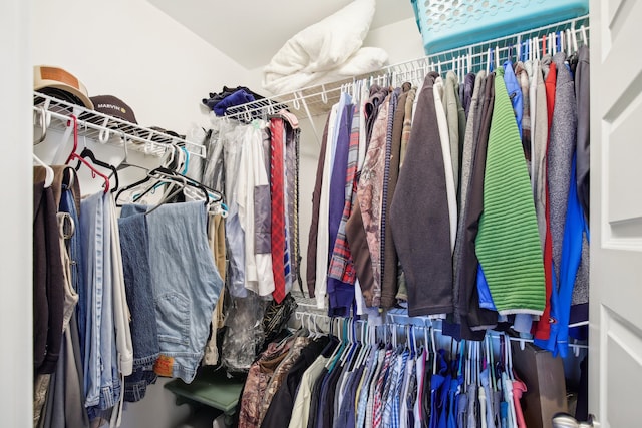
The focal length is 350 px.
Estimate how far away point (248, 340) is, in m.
1.51
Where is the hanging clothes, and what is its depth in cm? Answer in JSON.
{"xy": [514, 224], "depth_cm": 89.1}
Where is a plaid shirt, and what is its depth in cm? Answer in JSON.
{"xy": [340, 243], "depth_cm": 115.8}
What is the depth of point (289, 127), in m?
1.52
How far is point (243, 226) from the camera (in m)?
1.41
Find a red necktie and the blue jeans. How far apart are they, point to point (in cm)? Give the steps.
Red necktie: at (278, 208), depth ~ 141.1 cm
Blue jeans: at (98, 306), depth ~ 95.7 cm
Difference in the image plane ~ 51.5 cm
Depth difference = 141.1 - 95.7 = 45.4 cm
Total distance = sqrt(difference in the image plane**2 + depth difference**2) = sqrt(51.5**2 + 45.4**2) = 68.7 cm
